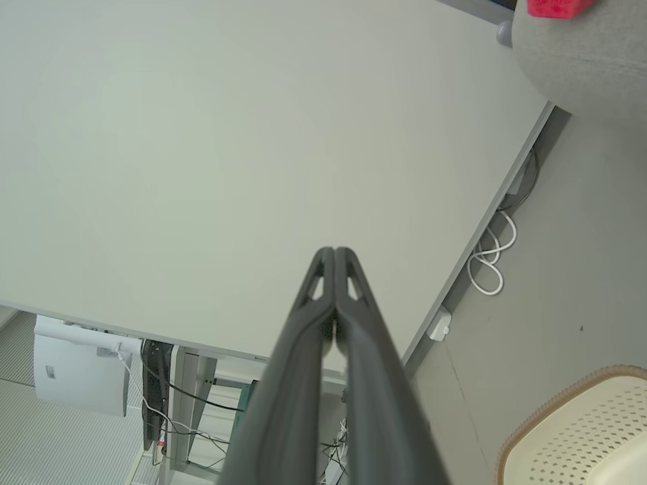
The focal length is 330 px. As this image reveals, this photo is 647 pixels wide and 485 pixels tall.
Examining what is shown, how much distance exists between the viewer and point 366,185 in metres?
0.730

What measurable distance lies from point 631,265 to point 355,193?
1.654ft

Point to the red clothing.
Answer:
[552, 7]

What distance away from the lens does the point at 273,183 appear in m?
0.727

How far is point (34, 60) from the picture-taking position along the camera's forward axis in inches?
23.68

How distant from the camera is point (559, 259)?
61.1 centimetres

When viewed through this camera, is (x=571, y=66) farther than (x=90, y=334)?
No

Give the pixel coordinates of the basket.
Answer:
(610, 425)

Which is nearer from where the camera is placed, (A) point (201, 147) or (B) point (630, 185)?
(B) point (630, 185)

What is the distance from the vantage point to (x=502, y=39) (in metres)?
0.577

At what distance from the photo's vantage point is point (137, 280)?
857 millimetres

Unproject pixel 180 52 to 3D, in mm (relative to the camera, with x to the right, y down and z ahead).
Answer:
(-259, -346, 600)

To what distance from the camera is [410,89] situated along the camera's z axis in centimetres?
63.1

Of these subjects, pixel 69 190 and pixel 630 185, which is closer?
pixel 630 185

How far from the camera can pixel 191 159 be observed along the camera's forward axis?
700 millimetres

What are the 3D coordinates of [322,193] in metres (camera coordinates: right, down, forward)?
(-0.003, -0.109, 0.740)

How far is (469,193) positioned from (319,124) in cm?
37.2

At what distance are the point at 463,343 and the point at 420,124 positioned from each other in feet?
1.853

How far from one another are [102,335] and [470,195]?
1188 millimetres
